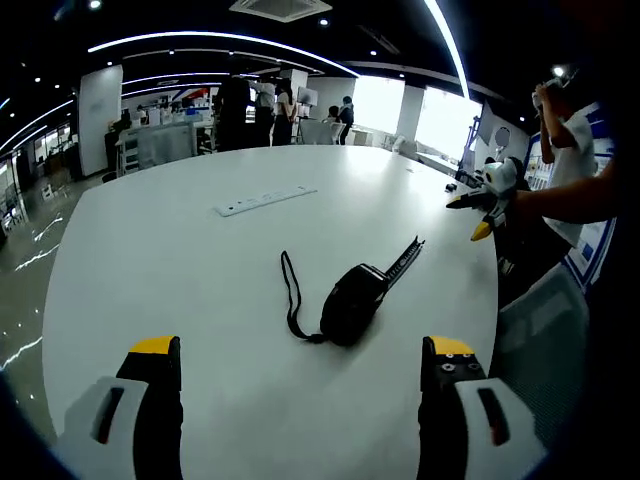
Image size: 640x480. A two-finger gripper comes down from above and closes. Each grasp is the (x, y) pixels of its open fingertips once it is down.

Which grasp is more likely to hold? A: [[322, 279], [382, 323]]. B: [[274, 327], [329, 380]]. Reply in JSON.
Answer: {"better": "A", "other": "misses"}

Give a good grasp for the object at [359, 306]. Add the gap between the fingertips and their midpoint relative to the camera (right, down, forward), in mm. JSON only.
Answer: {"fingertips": [[324, 280], [380, 321]], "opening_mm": 81, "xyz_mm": [47, 65, 222]}

